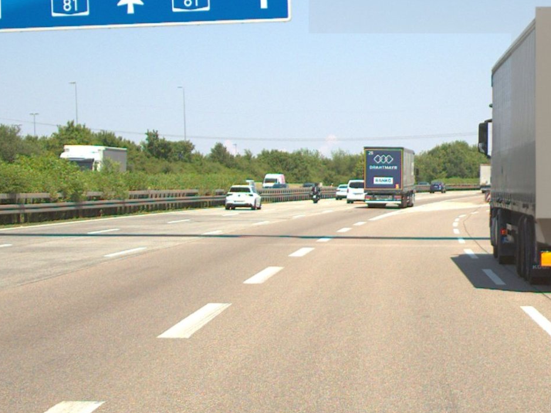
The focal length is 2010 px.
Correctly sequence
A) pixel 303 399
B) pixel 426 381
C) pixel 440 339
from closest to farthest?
pixel 303 399, pixel 426 381, pixel 440 339

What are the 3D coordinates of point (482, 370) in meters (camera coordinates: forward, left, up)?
(16.76, -1.73, -1.37)

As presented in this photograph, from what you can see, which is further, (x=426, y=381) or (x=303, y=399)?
(x=426, y=381)

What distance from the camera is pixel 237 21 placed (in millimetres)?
56648

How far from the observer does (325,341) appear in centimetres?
1973

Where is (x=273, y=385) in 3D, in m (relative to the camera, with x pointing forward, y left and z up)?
(15.45, 0.01, -1.37)

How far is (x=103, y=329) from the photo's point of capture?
21.0 meters

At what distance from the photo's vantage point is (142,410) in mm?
13874

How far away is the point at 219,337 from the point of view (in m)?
20.3

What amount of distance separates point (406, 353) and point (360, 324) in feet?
12.2

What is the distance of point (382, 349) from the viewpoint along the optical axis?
1889cm

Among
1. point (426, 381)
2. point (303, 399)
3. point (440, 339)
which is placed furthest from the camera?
point (440, 339)

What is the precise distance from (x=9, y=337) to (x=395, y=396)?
21.1 ft

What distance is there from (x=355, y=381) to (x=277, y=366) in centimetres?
141

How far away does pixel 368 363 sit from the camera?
17.5m

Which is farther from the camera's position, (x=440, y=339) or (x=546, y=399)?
(x=440, y=339)

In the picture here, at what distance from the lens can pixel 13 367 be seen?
16.9m

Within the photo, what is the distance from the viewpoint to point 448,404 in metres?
14.3

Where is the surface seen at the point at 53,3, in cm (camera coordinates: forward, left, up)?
(5710, 625, 568)

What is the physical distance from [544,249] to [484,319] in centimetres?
914

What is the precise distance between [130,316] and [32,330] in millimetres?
2579

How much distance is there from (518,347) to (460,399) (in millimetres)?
4889
